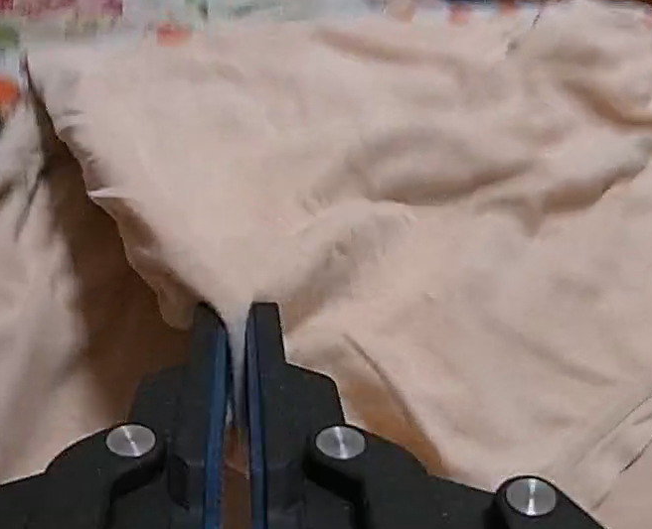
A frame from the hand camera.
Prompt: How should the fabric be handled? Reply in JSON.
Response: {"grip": "pinch a fold gently between the jaws", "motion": "lift and move slowly", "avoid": "yanking or snagging the cloth"}

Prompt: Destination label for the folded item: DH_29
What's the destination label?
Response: DH_29

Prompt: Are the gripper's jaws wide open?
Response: No, they're nearly closed.

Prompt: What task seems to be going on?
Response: The gripper seems to be folding or moving a piece of cloth.

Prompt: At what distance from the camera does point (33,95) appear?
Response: 26.0 centimeters

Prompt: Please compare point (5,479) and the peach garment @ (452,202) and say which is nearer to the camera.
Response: Point (5,479)

